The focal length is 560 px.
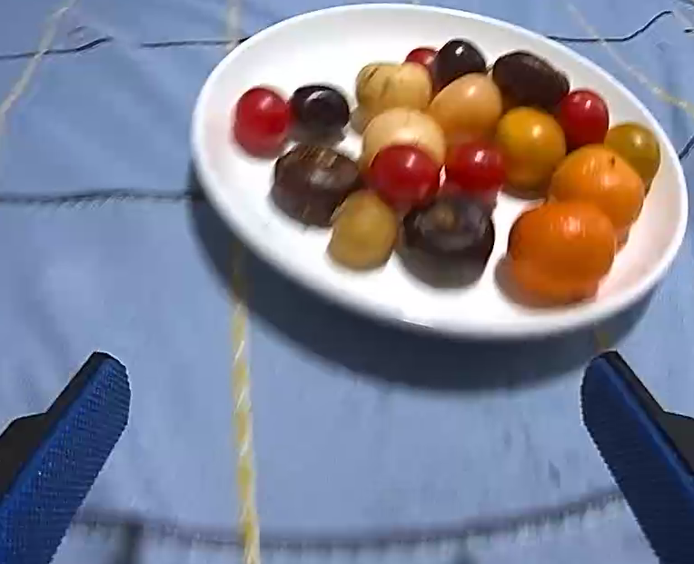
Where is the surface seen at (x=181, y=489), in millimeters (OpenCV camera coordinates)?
(-57, 74, 181)

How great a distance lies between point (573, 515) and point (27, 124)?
0.356 meters

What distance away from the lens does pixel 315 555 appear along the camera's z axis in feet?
0.566

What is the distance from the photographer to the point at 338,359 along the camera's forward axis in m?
0.222

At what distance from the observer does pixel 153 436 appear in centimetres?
19.3

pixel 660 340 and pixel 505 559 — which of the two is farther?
pixel 660 340

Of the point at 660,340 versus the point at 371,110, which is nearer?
the point at 660,340

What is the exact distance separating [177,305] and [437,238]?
11.2cm

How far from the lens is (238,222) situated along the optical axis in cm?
21.1

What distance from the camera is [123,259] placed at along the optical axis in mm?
243

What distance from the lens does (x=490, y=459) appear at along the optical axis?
0.647 ft

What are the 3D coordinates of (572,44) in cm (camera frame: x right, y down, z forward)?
(18.9, -19.3, 40.6)

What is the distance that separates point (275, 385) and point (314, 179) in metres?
0.089

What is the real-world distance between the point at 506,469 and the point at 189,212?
184mm

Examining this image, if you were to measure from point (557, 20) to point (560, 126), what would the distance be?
0.241m

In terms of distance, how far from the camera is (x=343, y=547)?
0.575 ft

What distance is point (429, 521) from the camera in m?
0.182

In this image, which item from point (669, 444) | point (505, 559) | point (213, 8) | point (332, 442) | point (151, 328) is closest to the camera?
point (669, 444)

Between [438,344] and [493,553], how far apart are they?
0.089m

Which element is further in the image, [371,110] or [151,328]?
[371,110]

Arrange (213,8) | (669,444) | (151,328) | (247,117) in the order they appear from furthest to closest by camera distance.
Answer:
(213,8), (247,117), (151,328), (669,444)

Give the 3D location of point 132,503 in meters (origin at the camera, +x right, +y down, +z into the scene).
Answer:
(-0.074, 0.079, 0.174)

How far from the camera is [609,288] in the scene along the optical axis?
8.82 inches
